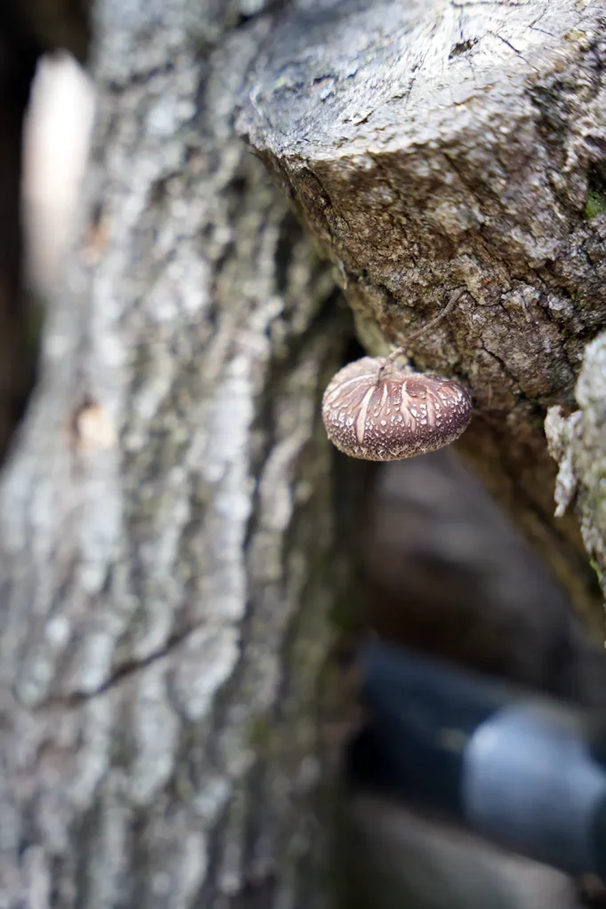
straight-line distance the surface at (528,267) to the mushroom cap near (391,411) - 2.0 inches.
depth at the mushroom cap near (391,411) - 10.8 inches.
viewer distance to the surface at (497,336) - 11.2 inches.
